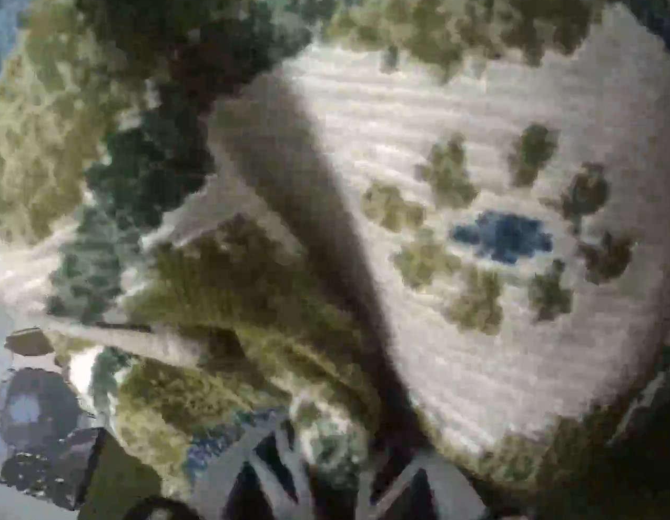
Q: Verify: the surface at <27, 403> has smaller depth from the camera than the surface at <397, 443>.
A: No
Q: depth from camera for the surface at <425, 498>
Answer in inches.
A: About 3.4 in
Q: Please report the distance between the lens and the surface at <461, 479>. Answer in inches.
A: About 3.4 in
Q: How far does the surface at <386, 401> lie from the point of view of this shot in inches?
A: About 3.8 in
